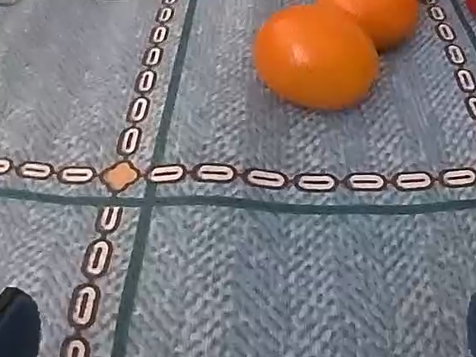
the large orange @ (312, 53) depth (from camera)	17.5 cm
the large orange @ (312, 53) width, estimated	4.3 cm
